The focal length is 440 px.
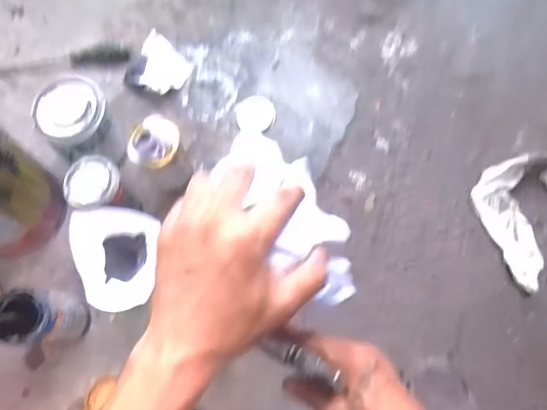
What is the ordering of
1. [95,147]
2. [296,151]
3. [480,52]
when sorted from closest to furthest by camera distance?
[95,147] < [296,151] < [480,52]

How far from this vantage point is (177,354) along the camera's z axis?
0.902 feet

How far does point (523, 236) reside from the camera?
2.368 ft

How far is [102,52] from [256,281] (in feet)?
2.18

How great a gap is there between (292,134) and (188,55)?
0.24 m

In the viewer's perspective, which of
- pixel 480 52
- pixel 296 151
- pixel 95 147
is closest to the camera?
pixel 95 147

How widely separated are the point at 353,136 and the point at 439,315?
316 mm

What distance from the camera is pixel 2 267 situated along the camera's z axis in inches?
26.62

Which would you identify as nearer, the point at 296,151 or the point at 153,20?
the point at 296,151

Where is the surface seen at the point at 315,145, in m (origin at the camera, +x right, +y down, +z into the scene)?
(0.069, -0.100, 0.748)

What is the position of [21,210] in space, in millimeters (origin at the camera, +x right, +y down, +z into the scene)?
(-346, 8, 596)

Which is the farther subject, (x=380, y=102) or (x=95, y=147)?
(x=380, y=102)

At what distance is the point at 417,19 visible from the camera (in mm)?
828

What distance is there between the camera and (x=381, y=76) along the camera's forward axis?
794 mm

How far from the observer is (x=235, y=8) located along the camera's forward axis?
2.734 ft

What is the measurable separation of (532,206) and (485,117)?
16.9 cm

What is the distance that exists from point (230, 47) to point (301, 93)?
15.8cm

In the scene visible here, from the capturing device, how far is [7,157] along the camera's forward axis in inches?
20.97

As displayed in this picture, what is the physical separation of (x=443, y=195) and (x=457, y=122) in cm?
13.6

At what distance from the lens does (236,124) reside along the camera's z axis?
755mm

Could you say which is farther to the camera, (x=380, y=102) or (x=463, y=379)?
(x=380, y=102)

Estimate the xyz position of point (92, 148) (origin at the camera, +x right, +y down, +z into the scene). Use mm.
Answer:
(-260, -81, 627)

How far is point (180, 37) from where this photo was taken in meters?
0.81
